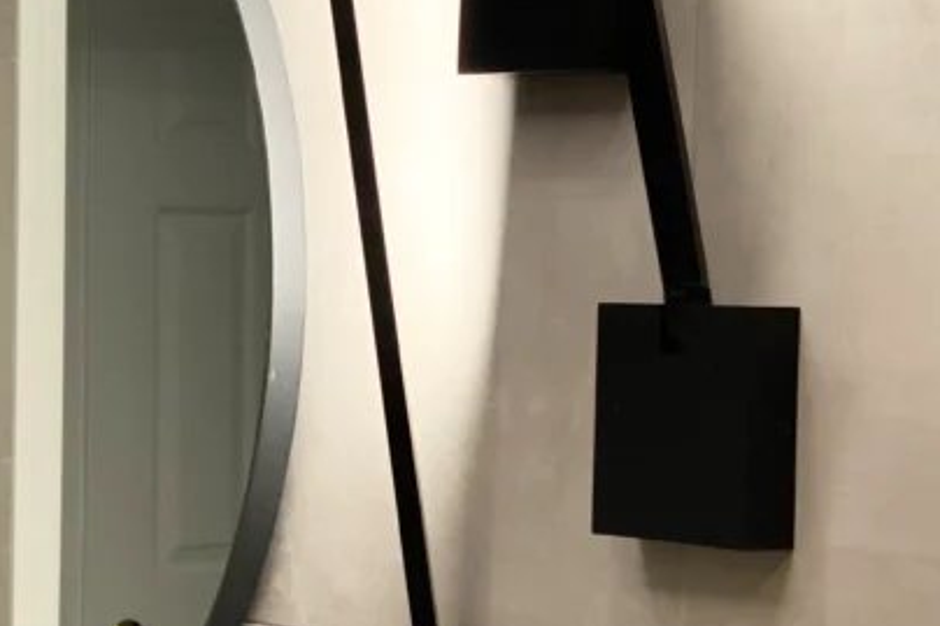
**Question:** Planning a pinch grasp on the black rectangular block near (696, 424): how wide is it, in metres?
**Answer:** Approx. 0.12 m

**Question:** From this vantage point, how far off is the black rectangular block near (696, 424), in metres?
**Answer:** Approx. 1.65 m

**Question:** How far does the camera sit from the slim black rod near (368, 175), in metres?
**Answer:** Approx. 1.77 m

